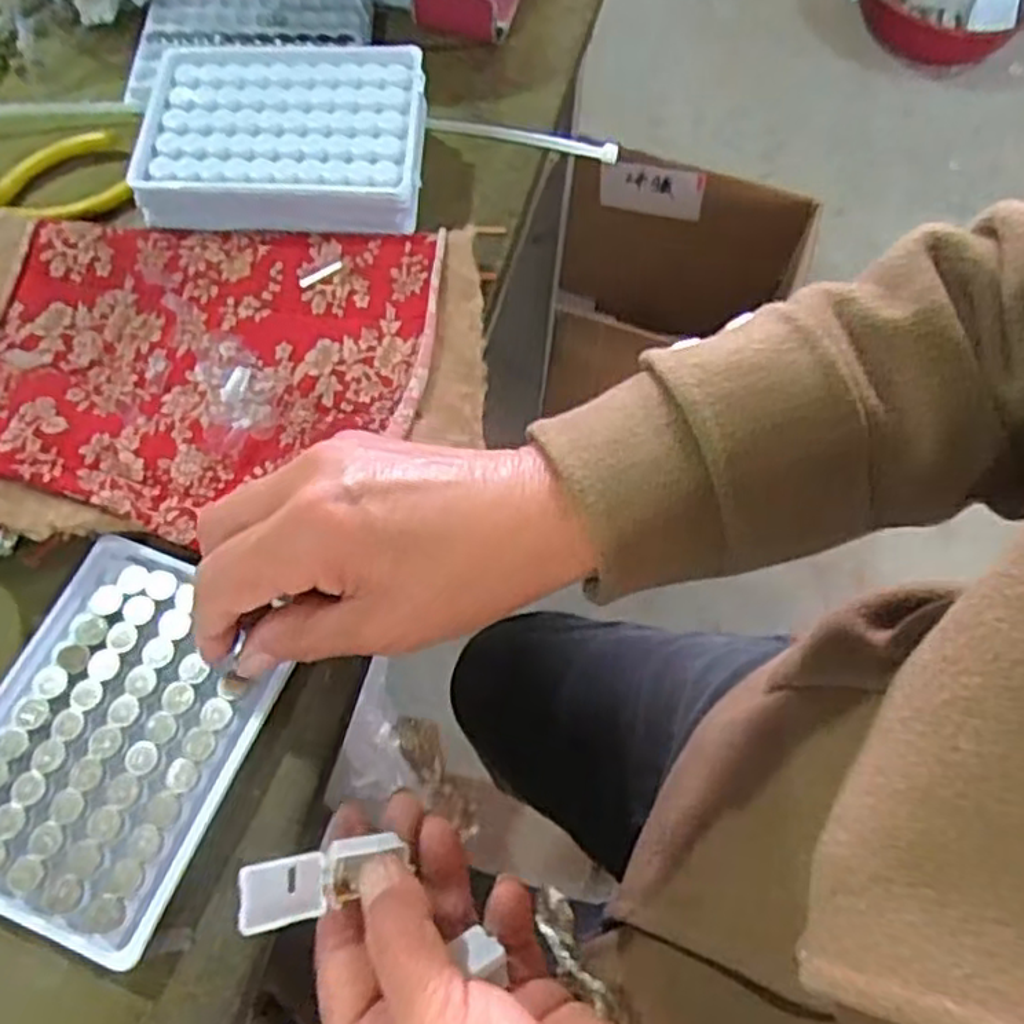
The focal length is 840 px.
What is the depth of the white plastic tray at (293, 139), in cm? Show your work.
Edge pixels: (133, 147), (423, 147)
Physical span ≈ 14.1 cm
Span in pixels = 423 - 133 = 290 px
Depth = focal length × physical span / span in pixels = 840 × 14.1 / 290 = 40.8 cm
